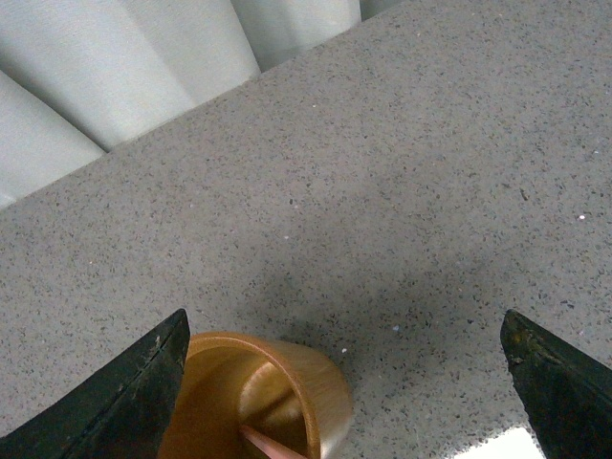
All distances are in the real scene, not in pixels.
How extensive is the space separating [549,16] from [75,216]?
443 mm

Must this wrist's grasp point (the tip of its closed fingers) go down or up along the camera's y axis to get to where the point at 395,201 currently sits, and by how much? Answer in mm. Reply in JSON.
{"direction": "up", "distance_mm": 47}

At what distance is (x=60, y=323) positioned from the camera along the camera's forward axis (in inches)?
12.14

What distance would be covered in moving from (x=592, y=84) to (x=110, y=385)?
0.364 metres

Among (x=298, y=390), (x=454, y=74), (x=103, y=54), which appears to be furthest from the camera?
(x=454, y=74)

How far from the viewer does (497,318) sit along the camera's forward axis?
0.249 metres

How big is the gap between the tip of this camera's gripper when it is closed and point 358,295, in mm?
174

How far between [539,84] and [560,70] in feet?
0.068

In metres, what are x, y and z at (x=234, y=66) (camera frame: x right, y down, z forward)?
(-0.064, -0.150, 0.338)

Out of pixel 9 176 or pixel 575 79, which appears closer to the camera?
pixel 575 79

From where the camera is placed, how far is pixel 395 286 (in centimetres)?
26.8

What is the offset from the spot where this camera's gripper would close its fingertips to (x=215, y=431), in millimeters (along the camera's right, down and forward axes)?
(-57, 84, 103)

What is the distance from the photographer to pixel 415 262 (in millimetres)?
271

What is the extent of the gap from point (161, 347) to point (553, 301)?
0.831 ft

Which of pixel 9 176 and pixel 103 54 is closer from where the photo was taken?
pixel 103 54

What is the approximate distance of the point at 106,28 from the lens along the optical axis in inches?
10.40

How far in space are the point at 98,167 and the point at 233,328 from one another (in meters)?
0.205

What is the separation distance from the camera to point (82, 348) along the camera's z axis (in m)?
0.298

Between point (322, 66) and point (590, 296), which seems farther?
point (322, 66)

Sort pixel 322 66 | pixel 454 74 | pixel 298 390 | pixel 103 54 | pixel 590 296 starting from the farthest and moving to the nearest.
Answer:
pixel 322 66, pixel 454 74, pixel 103 54, pixel 590 296, pixel 298 390

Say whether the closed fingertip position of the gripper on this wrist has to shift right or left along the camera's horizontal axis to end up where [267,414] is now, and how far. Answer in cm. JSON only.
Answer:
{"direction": "left", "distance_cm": 3.2}

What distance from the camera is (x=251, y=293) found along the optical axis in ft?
0.939

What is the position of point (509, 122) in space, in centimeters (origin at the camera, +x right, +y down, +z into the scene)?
(15.6, -8.6, 29.1)

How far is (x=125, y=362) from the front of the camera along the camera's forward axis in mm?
77

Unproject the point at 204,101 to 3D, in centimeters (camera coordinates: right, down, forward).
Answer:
(-9.5, -12.3, 35.2)

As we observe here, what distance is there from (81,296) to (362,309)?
23.0 centimetres

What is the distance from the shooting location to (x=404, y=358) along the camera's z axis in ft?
0.827
